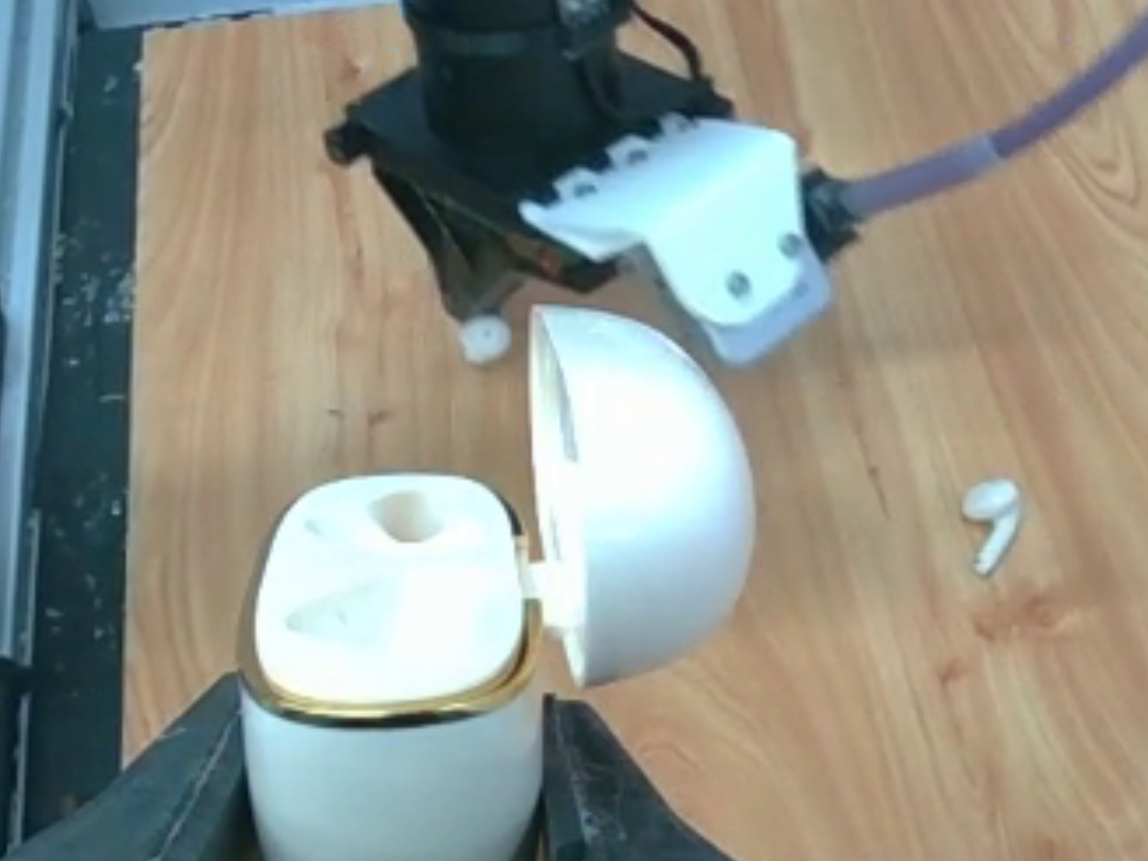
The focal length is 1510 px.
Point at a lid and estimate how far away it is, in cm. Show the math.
Pixel: (642, 463)
Opposite edges: (642, 323), (642, 670)
Size in pixels = 670 - 323 = 347 px
Physical size ~ 2.5 cm
Distance from the camera = focal length * physical size / size in pixels = 1510 * 2.5 / 347 = 10.9 cm
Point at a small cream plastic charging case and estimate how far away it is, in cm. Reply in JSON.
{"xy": [404, 600], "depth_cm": 10.6}
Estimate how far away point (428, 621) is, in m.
0.10
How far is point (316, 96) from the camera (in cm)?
61.1
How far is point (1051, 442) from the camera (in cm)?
50.2
